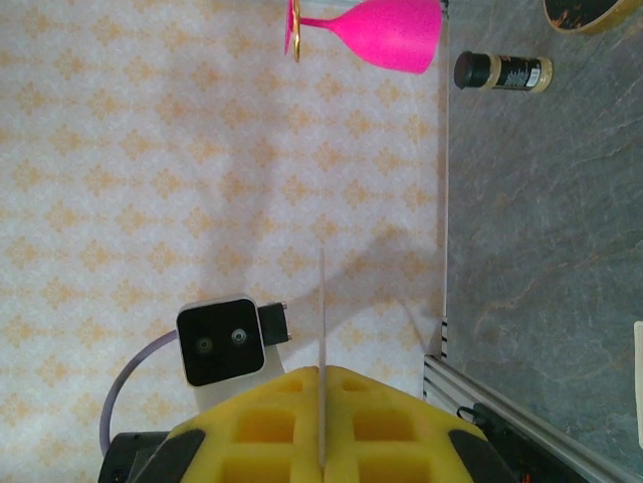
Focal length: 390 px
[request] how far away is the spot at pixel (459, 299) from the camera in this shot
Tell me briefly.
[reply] The spot at pixel (459, 299) appears at a camera distance of 664 mm.
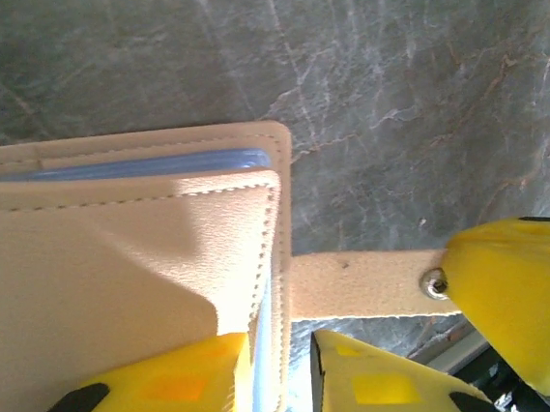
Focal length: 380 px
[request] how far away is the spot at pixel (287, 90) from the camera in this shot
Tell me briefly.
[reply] The spot at pixel (287, 90) appears at a camera distance of 106 mm.
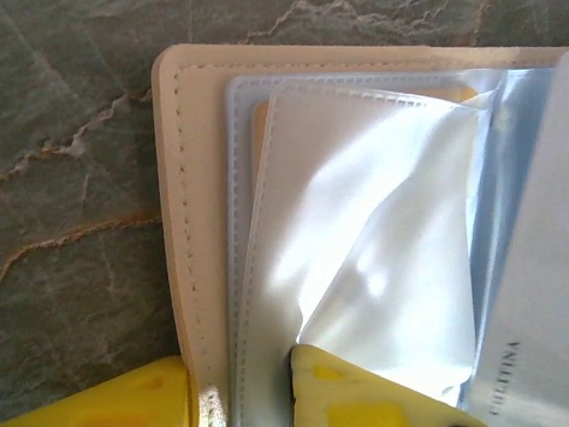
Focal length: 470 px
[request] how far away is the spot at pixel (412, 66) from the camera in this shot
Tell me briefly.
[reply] The spot at pixel (412, 66) appears at a camera distance of 101 mm.
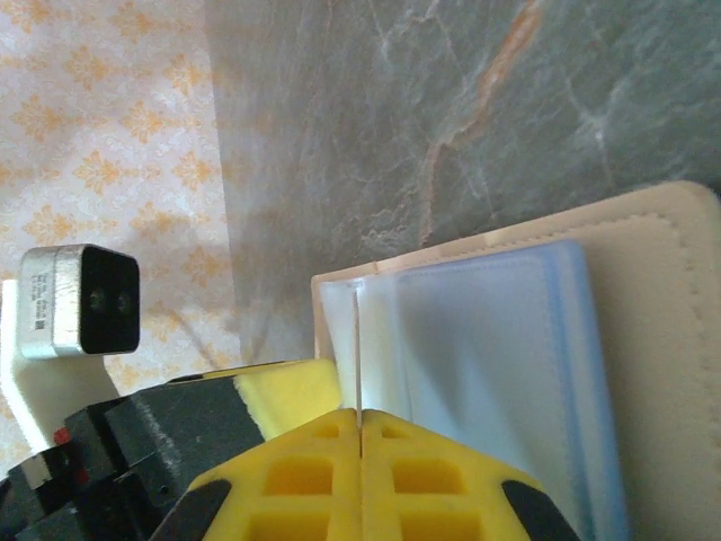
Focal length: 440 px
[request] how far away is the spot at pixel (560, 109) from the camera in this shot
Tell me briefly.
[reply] The spot at pixel (560, 109) appears at a camera distance of 73 mm.
